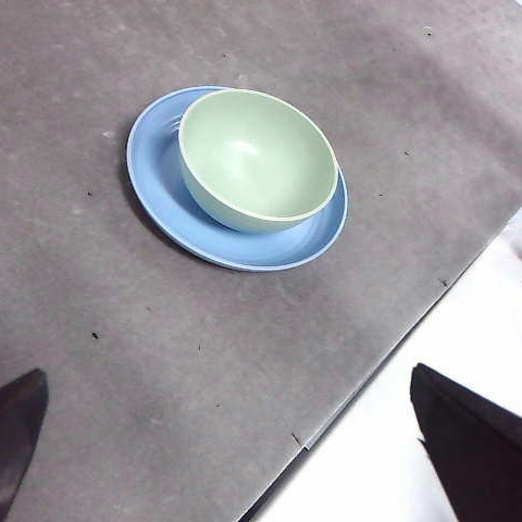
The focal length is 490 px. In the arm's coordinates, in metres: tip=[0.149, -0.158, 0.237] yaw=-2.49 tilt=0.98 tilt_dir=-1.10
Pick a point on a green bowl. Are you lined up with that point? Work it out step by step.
Green bowl: at (258, 162)
Going straight down, the gripper lands at: (143, 512)
Error right in the picture ≈ 0.077 m
Error up in the picture ≈ 0.296 m
Picture right, in the arm's axes = (cos(yaw), sin(yaw)) = (cos(-2.49), sin(-2.49)) = (-0.795, -0.606)
Picture up, in the arm's axes = (-sin(yaw), cos(yaw)) = (0.606, -0.795)
Move = error right * picture right + error up * picture up = 0.077 * (-0.795, -0.606) + 0.296 * (0.606, -0.795) = (0.118, -0.282) m
Target = tip + move = (0.149, -0.158) + (0.118, -0.282) = (0.267, -0.440) m
Distance to move = sqrt(0.118^2 + (-0.282)^2) = 0.306 m
Lined up (within 0.02 m)? 0.306 >= 0.02, so no
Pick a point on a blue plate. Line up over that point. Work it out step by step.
Blue plate: at (221, 245)
Going straight down, the gripper lands at: (143, 512)
Error right in the picture ≈ 0.043 m
Error up in the picture ≈ 0.197 m
Picture right, in the arm's axes = (cos(yaw), sin(yaw)) = (cos(-2.49), sin(-2.49)) = (-0.795, -0.606)
Picture up, in the arm's axes = (-sin(yaw), cos(yaw)) = (0.606, -0.795)
Move = error right * picture right + error up * picture up = 0.043 * (-0.795, -0.606) + 0.197 * (0.606, -0.795) = (0.085, -0.183) m
Target = tip + move = (0.149, -0.158) + (0.085, -0.183) = (0.234, -0.341) m
Distance to move = sqrt(0.085^2 + (-0.183)^2) = 0.202 m
Lined up before moving (within 0.02 m)? 0.202 >= 0.02, so no
